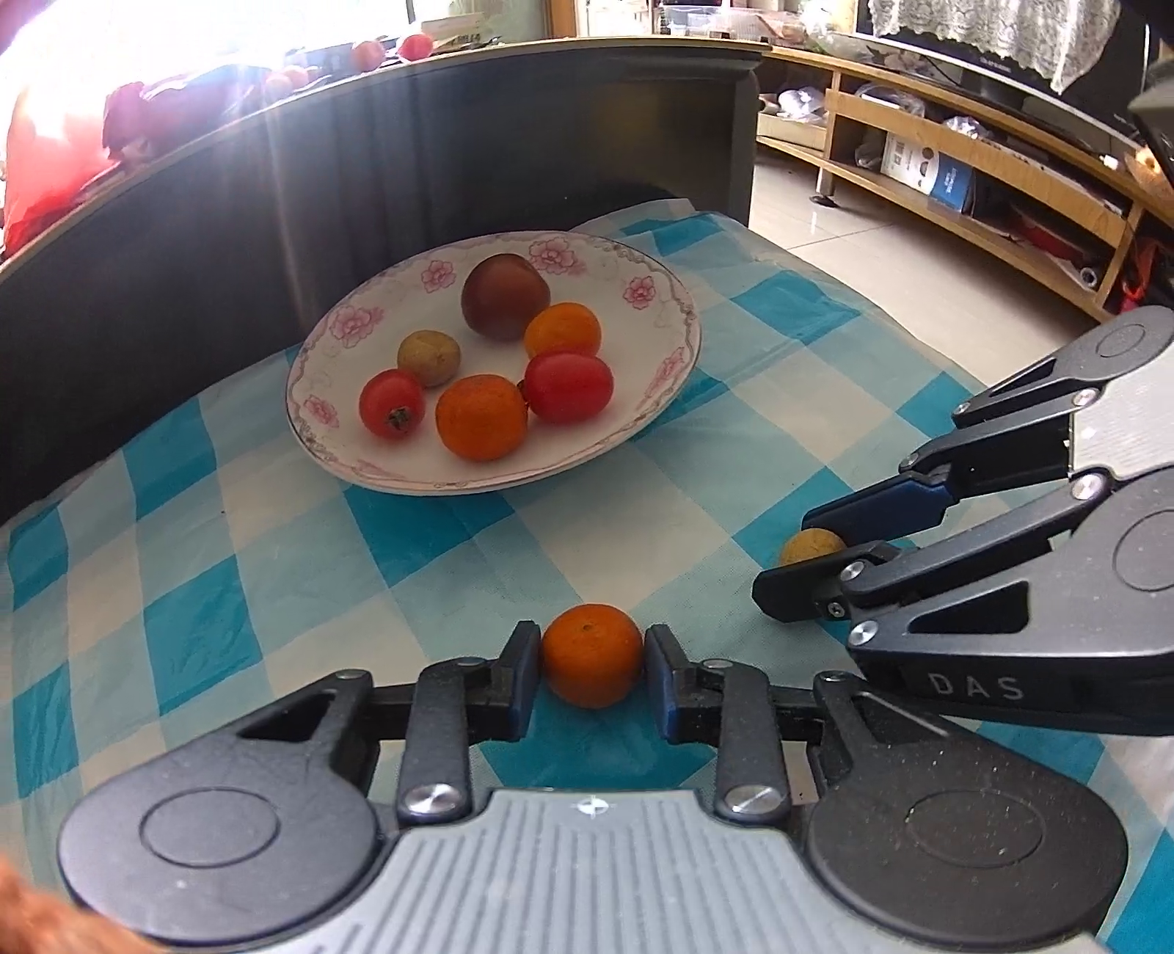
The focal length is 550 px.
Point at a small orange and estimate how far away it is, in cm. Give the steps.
Position in the image: (591, 654)
Endpoints: (592, 603), (592, 709)
Apparent span = 709 - 603 = 106 px
Actual span ≈ 2.9 cm
Depth = focal length × actual span / apparent span = 550 × 2.9 / 106 = 15.0 cm
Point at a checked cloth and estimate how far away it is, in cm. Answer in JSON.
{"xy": [455, 543], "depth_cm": 19.7}
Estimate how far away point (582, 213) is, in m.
0.322
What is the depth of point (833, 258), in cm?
91.1
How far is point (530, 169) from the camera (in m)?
0.278
